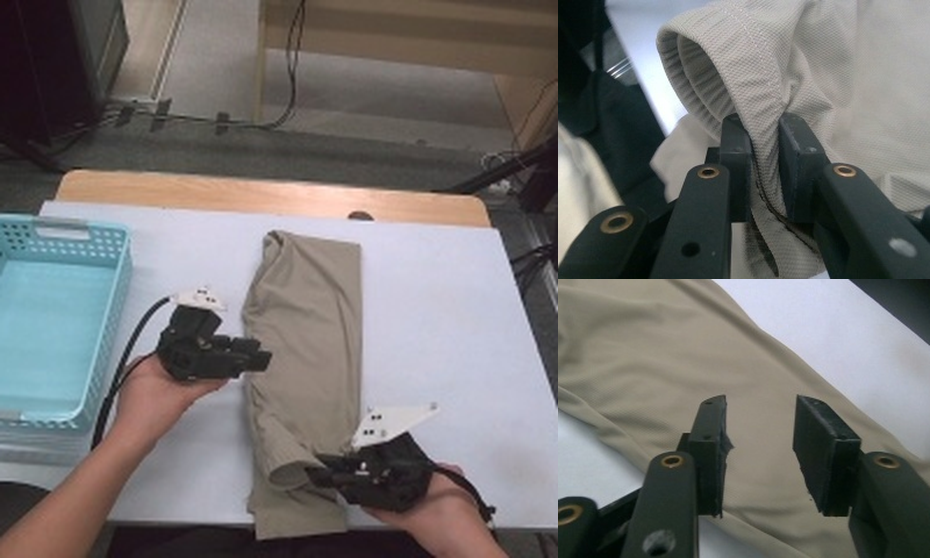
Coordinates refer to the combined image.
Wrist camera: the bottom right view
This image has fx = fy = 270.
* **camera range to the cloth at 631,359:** 18.3 cm.
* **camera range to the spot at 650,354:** 19.3 cm.
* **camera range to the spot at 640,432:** 16.1 cm.
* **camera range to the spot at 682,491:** 6.0 cm.
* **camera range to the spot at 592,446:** 14.6 cm.
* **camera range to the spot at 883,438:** 26.2 cm.
